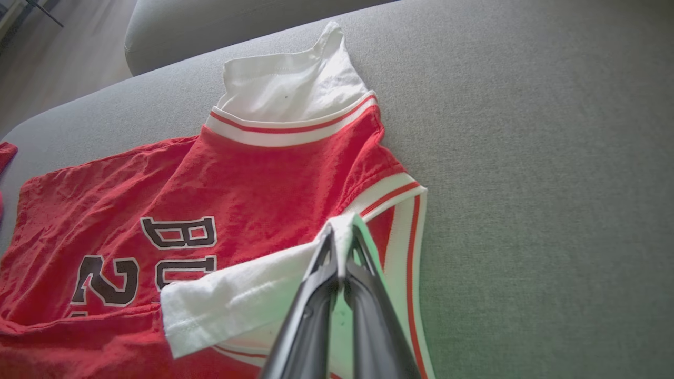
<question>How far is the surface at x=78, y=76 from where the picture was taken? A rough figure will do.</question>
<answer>129 centimeters</answer>
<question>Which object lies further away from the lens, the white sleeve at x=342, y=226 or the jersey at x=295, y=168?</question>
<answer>the jersey</answer>
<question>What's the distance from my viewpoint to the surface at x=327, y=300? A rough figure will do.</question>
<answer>7 centimeters</answer>
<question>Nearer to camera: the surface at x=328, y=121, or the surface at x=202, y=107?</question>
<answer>the surface at x=328, y=121</answer>
